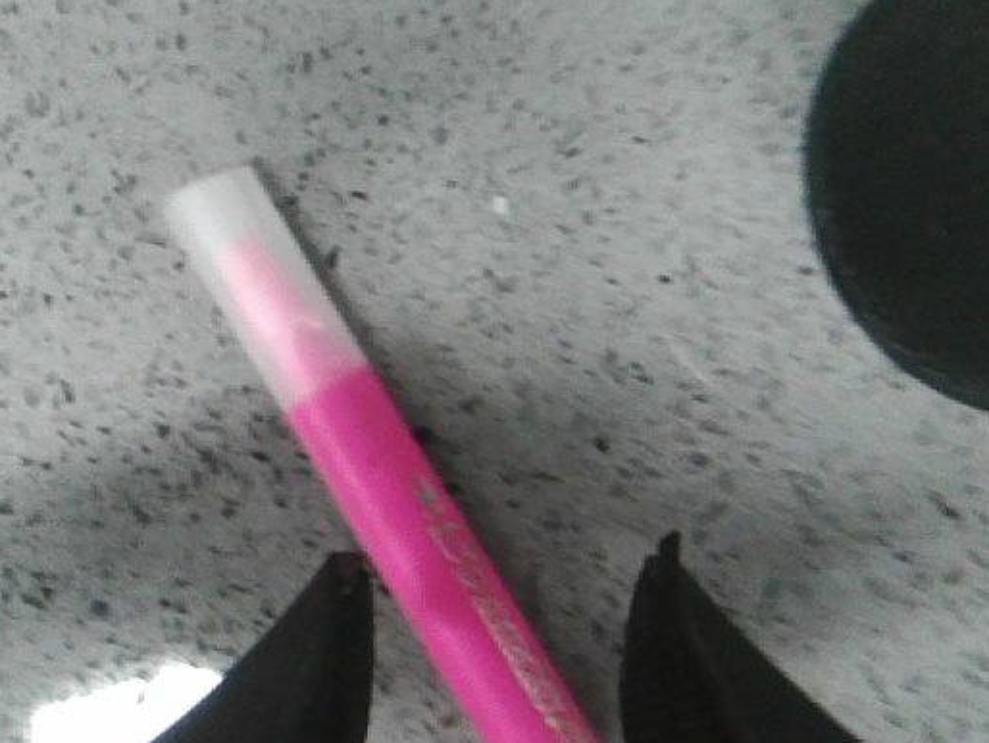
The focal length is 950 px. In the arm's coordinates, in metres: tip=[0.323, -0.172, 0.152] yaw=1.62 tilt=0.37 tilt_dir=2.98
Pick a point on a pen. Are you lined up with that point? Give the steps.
Pen: at (408, 547)
Going straight down, the gripper lands at: (482, 573)
Error right in the picture: about -0.011 m
Error up in the picture: about 0.004 m
Picture right, in the arm's axes = (cos(yaw), sin(yaw)) = (cos(1.62), sin(1.62)) = (-0.049, 0.999)
Picture up, in the arm's axes = (-sin(yaw), cos(yaw)) = (-0.999, -0.049)
Move = error right * picture right + error up * picture up = -0.011 * (-0.049, 0.999) + 0.004 * (-0.999, -0.049) = (-0.003, -0.011) m
Goal = tip + move = (0.323, -0.172) + (-0.003, -0.011) = (0.320, -0.183) m
Length of the move = sqrt((-0.003)^2 + (-0.011)^2) = 0.011 m
Lined up (within 0.02 m)? 0.011 < 0.02, so yes
